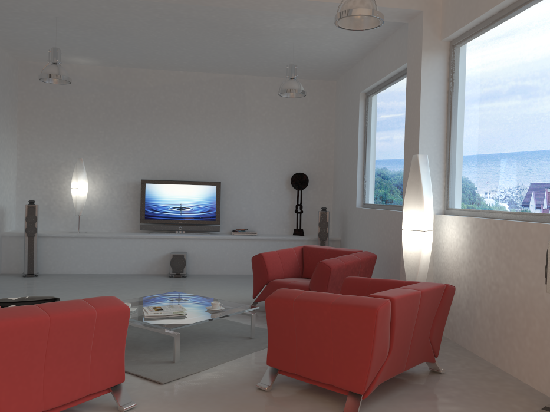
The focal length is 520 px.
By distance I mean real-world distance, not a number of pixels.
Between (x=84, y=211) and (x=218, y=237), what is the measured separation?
2.41 metres

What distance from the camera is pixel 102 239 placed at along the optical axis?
8.55 metres

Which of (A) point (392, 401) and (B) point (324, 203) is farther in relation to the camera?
(B) point (324, 203)

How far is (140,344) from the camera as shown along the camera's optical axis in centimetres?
461

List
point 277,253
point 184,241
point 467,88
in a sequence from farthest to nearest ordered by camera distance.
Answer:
point 184,241
point 277,253
point 467,88

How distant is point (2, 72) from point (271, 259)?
17.8ft

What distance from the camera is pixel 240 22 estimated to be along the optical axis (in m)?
6.55

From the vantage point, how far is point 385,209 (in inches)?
283

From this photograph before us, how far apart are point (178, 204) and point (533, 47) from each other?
20.8 ft

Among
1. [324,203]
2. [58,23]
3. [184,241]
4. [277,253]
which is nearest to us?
[277,253]

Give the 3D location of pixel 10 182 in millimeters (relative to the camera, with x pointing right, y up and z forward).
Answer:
(-4328, 386, 8641)

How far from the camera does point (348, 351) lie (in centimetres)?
326

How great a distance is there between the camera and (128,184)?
30.1 ft

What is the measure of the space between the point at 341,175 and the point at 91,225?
4.42 m

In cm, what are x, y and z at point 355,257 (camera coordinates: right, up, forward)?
(89, -57, 579)

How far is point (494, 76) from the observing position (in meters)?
4.62

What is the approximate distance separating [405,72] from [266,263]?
2.99 metres

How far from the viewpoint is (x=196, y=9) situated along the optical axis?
6.12 m

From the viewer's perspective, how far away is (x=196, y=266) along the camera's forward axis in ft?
28.8

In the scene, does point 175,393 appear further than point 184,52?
No

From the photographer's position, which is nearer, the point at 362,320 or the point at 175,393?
the point at 362,320

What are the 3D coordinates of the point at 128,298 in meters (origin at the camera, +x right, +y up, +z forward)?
(-1.85, -1.17, 6.64)

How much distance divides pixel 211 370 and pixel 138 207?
5.68 metres
